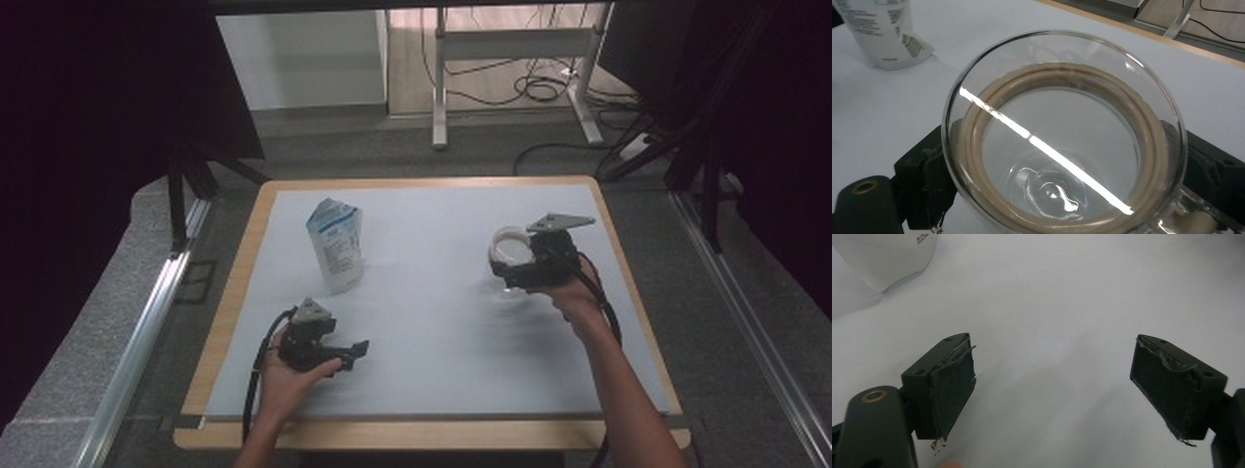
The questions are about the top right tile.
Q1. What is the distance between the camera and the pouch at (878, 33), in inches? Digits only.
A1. 10.2

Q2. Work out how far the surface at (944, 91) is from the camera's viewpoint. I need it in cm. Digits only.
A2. 27.1

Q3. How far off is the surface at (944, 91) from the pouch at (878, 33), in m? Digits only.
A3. 0.105

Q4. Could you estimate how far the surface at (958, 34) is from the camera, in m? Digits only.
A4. 0.345

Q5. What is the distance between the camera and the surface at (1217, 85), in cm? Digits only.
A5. 25.8

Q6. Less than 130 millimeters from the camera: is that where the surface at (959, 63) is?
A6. nope

